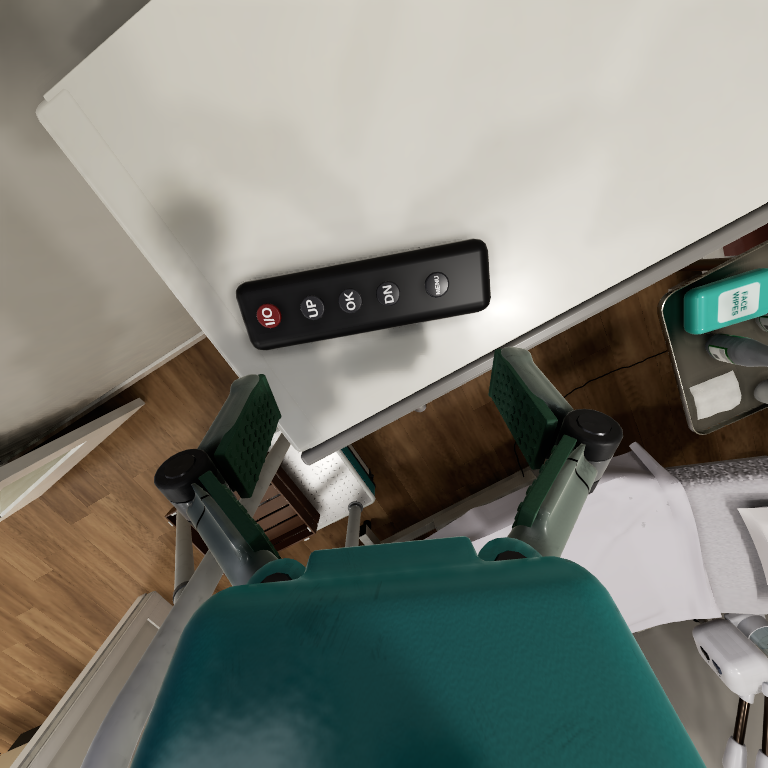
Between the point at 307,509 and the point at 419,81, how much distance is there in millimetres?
1532

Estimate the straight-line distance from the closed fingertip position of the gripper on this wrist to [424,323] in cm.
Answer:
8.0

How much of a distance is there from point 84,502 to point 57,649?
1.383 metres

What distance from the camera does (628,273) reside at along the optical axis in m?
0.193

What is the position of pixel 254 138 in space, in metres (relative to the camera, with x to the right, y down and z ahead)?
(-0.070, -0.133, 0.166)

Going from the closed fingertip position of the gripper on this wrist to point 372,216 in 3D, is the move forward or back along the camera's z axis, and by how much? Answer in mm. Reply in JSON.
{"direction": "forward", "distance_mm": 43}

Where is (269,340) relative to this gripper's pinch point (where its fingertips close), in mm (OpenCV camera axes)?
(-68, -26, 48)

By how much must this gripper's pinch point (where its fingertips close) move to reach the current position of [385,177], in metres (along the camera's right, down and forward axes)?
(0.002, -0.116, 0.037)

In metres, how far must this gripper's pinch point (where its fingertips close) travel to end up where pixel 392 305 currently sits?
0.060

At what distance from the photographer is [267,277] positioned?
0.180m

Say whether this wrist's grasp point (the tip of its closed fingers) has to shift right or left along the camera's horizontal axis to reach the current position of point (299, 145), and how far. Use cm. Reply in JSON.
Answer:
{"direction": "left", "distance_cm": 4.5}

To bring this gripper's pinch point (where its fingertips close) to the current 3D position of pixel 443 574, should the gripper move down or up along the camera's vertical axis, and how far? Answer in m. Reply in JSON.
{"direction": "down", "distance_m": 0.032}

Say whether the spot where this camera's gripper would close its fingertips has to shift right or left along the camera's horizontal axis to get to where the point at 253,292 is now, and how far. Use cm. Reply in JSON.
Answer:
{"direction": "left", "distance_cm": 7.4}

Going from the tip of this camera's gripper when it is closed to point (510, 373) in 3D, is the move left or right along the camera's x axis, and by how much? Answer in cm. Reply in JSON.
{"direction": "right", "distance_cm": 4.9}

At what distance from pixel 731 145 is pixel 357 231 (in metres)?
0.214

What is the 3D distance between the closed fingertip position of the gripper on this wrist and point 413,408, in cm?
8.8

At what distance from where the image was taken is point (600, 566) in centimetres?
115.0

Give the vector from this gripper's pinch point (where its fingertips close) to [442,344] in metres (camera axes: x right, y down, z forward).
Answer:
(0.040, -0.026, 0.069)

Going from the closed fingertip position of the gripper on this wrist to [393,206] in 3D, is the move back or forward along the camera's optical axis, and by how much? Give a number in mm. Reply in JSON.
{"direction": "forward", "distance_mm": 42}

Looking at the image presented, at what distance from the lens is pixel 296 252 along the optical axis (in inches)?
7.29
